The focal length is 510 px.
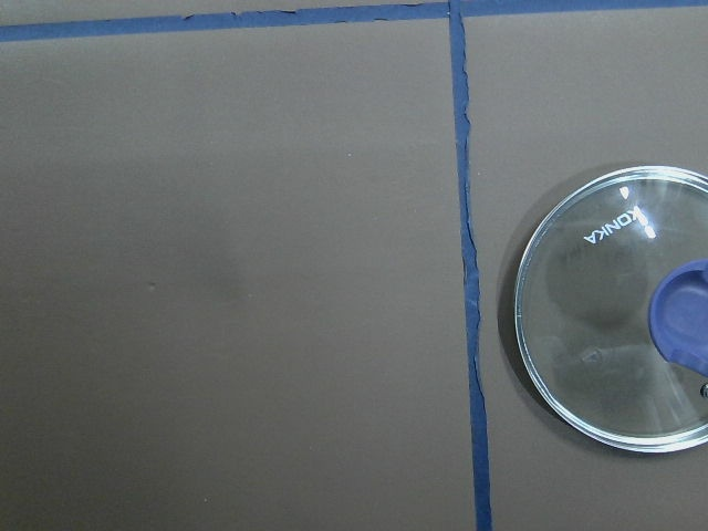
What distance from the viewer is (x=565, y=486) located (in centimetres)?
31.9

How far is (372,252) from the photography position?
1.043 ft

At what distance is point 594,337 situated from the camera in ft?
1.039

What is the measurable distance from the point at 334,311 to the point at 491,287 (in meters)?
0.098

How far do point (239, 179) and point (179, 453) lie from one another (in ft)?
0.565

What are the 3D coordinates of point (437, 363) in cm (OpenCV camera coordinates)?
(5.1, 5.9, 31.9)

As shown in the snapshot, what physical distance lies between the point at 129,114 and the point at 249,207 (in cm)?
9.3

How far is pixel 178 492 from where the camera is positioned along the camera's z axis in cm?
31.6

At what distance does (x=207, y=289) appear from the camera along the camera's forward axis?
31.7cm

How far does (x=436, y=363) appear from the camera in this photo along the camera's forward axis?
0.319 metres

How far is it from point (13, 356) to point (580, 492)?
0.360 meters

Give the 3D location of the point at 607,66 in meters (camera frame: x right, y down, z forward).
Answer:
(0.158, -0.125, 0.319)

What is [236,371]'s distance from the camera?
317 mm

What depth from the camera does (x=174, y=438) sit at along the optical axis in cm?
31.6

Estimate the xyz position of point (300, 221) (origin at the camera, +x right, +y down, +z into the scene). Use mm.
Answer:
(-33, -29, 317)

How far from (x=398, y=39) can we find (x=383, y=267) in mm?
141

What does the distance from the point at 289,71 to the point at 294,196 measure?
3.03 inches

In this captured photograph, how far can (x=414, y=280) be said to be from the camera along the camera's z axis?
31.8 cm
